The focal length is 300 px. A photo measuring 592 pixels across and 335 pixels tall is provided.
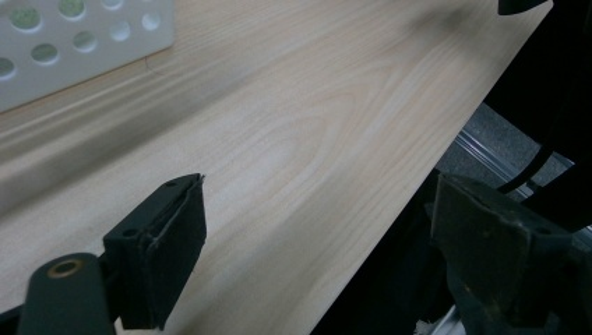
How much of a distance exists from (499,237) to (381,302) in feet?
0.512

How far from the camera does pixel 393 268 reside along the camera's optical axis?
21.7 centimetres

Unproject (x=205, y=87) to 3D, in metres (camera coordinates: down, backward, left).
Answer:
(-0.042, -0.156, 0.047)

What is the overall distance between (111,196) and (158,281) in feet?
0.229

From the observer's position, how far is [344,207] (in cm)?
14.5

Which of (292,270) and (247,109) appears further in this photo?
(247,109)

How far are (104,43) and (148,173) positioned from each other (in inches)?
2.37

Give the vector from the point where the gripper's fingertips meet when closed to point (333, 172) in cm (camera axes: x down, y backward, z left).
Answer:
(-0.5, -3.9, -0.9)

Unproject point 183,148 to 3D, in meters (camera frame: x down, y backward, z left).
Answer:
(-0.009, -0.136, 0.051)

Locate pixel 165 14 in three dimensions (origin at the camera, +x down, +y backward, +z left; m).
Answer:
(-0.072, -0.142, 0.062)

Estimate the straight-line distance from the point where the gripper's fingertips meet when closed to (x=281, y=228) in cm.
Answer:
3.0

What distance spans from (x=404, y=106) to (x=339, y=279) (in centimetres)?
11.8

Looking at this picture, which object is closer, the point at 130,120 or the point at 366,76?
the point at 130,120

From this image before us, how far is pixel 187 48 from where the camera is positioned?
16.6cm

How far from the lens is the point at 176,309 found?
0.348ft

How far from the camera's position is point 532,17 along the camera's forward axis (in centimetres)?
30.6

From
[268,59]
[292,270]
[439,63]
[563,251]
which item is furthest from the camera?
[439,63]

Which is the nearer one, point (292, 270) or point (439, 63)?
point (292, 270)

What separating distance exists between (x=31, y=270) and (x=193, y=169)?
0.063 meters

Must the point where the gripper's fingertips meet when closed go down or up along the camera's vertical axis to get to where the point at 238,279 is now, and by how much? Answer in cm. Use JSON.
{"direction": "down", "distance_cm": 3.6}

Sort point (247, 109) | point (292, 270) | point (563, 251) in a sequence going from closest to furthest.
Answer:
point (563, 251), point (292, 270), point (247, 109)

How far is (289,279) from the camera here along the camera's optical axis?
12.2 centimetres

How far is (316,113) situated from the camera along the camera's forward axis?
0.168m

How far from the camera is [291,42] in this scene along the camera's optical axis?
0.192 meters

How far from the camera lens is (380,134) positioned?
0.572 ft

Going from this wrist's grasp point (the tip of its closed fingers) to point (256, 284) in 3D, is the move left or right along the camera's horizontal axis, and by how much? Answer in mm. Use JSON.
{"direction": "left", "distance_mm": 25}

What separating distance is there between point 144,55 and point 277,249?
4.57 inches
